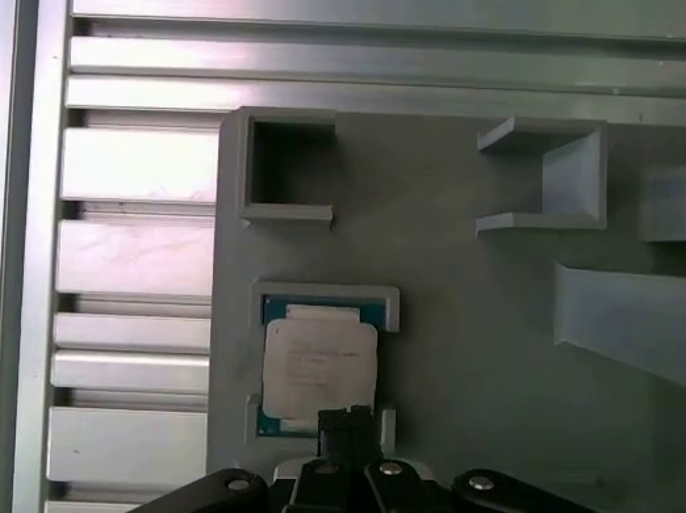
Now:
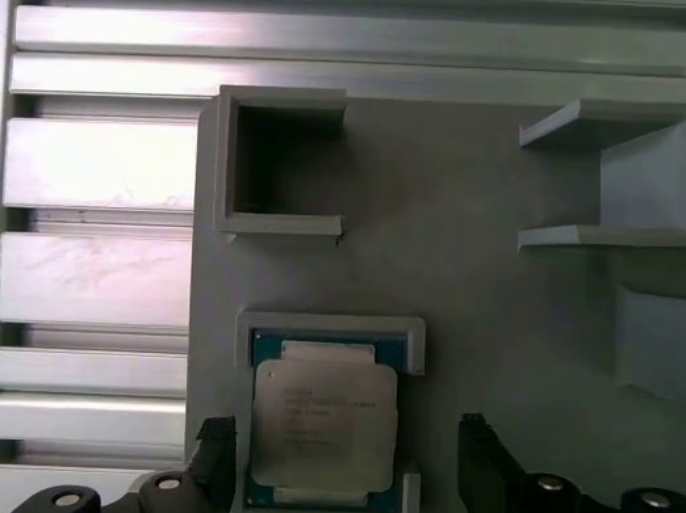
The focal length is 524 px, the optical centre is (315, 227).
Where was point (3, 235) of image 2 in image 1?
[61, 223]
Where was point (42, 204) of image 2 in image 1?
[92, 197]
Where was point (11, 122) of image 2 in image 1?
[67, 131]
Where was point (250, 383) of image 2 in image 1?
[261, 338]
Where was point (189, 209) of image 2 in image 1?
[211, 201]
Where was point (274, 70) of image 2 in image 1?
[280, 89]
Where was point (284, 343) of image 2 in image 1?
[288, 306]
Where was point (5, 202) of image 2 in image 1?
[63, 196]
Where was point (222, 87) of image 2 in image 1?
[242, 107]
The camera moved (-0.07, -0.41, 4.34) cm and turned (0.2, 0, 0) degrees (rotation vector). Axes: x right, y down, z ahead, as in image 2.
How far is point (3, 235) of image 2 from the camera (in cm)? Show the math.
Match in image 1: (61, 223)
Lens distortion: small
With the camera's turn undone = (61, 223) rotated by (-0.2, 0, 0) degrees = (61, 225)
Disparity in x = 61 - 3 = 58 px
Pixels from centre = 61 - 315 = -254 px
Depth = (focal length * move right - pixels from centre * move ahead) / disparity = (524 * (-0.07) - (-254) * 4.34) / 58 = (-36.68 - (-1102.36)) / 58 = 1065.68 / 58 = 18.4 cm
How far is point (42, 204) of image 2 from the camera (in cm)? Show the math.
Match in image 1: (92, 197)
Lens distortion: small
With the camera's turn undone = (92, 197) rotated by (-0.2, 0, 0) degrees = (92, 199)
Disparity in x = 92 - 42 = 50 px
Pixels from centre = 92 - 315 = -223 px
Depth = (focal length * move right - pixels from centre * move ahead) / disparity = (524 * (-0.07) - (-223) * 4.34) / 50 = (-36.68 - (-967.82)) / 50 = 931.14 / 50 = 18.6 cm
